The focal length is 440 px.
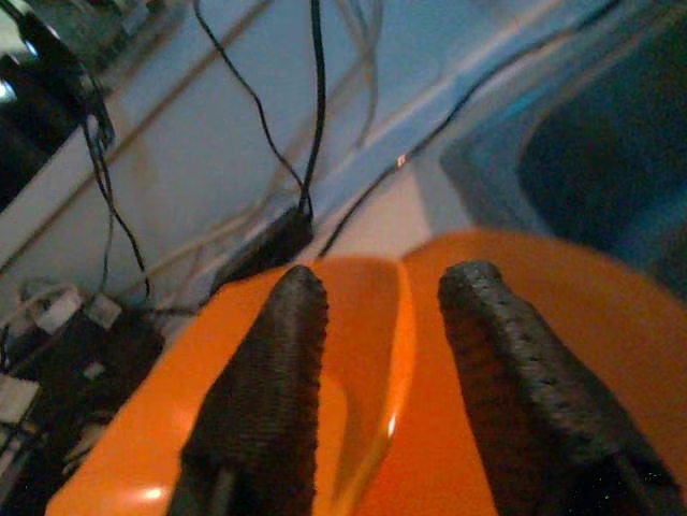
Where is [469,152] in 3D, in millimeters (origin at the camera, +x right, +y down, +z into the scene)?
(109, -98, 376)

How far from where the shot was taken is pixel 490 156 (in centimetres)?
35.3

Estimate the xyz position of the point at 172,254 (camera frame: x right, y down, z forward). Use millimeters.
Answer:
(-213, -13, 530)

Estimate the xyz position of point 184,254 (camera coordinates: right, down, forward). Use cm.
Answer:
(-19.8, -1.3, 53.0)

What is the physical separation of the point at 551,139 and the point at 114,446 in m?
0.372

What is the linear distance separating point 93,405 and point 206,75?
33.1cm

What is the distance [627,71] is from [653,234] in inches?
5.51

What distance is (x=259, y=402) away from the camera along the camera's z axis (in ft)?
0.200

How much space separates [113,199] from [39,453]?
262mm

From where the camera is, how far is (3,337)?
20.99 inches

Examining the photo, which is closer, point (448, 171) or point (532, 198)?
point (532, 198)

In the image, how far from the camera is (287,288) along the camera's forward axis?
0.090 meters

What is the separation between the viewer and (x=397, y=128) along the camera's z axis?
45.5 cm

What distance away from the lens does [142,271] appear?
21.40 inches

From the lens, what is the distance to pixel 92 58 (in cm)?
37.0

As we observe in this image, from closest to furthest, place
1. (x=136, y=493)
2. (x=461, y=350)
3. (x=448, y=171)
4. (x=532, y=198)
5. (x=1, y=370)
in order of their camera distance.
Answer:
(x=461, y=350)
(x=136, y=493)
(x=532, y=198)
(x=448, y=171)
(x=1, y=370)

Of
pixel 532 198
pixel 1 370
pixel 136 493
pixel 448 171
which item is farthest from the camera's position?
pixel 1 370

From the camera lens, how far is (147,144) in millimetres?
443

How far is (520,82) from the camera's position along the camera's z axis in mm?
405

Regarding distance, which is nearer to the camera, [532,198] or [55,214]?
[532,198]

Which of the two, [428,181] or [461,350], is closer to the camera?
[461,350]

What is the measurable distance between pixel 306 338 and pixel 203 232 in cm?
47.1

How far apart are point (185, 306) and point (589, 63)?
499mm
